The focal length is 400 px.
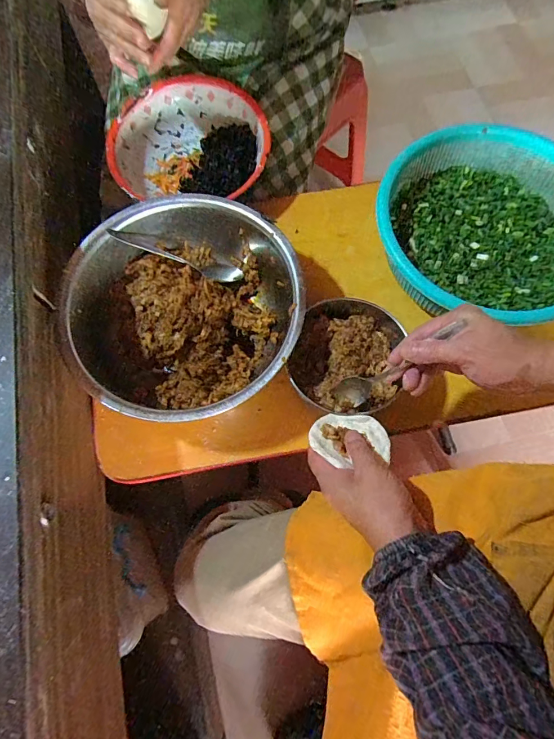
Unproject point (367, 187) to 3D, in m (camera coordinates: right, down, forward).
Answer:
(0.144, -0.289, 0.633)

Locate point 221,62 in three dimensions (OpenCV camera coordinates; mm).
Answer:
(-90, -501, 650)

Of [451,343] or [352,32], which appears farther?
[352,32]

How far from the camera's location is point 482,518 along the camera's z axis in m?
0.35

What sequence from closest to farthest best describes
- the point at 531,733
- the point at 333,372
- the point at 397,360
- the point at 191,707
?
the point at 531,733 < the point at 397,360 < the point at 333,372 < the point at 191,707

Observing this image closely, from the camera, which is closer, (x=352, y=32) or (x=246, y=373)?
(x=246, y=373)

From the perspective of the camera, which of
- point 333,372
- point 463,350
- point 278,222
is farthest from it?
point 278,222

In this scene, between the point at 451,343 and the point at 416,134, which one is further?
the point at 416,134

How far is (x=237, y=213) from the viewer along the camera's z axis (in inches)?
20.02

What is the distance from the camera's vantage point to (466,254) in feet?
1.74

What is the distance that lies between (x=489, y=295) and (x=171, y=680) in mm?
872

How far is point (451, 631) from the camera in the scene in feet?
0.90

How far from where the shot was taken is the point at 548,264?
53.6 centimetres

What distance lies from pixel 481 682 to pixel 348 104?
0.98 m

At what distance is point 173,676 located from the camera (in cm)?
76.9

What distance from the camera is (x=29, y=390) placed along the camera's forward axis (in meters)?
0.37

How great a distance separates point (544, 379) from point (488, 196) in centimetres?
36.4

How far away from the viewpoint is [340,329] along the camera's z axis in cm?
48.8

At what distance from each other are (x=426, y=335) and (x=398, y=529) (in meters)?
0.17

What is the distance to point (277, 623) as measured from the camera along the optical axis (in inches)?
16.11

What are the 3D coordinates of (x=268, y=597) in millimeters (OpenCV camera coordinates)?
(-9, 234, 409)

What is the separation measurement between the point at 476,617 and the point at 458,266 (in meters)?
0.40

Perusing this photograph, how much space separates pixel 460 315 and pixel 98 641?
483 millimetres
